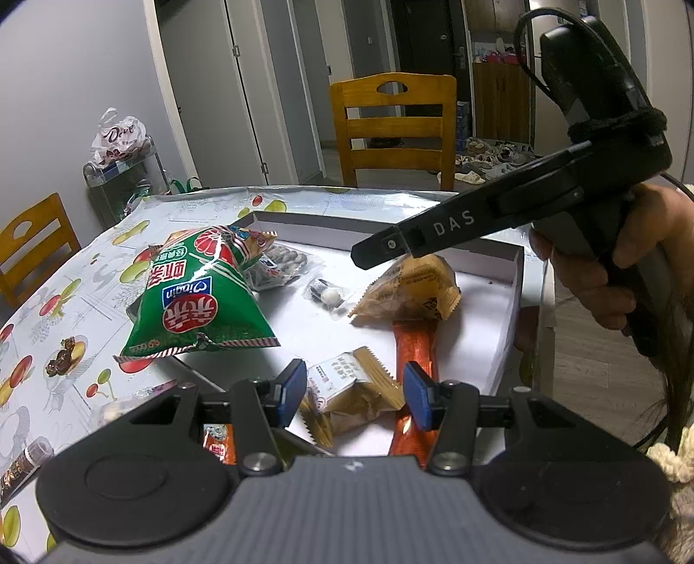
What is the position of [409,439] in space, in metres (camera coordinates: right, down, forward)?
(0.030, 0.078, 0.154)

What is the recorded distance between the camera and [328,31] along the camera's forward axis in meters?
2.508

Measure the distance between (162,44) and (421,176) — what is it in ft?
8.469

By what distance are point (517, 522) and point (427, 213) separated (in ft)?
0.396

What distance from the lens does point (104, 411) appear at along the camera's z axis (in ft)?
0.673

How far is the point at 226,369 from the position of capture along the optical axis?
0.747 feet

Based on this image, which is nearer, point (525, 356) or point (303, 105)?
point (525, 356)

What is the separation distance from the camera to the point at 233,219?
0.442m

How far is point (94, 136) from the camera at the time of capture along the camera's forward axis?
0.996 m

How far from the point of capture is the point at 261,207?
43.5cm

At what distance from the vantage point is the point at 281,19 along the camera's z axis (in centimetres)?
177.4

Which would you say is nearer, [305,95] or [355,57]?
[305,95]

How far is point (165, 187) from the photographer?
128.5 centimetres

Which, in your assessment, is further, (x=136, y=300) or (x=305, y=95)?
(x=305, y=95)

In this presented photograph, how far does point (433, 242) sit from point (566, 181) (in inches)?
2.55

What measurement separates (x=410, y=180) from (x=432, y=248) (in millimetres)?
2440

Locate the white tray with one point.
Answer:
[512,299]

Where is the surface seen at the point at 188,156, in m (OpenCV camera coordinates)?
(-0.929, -0.751, 1.547)
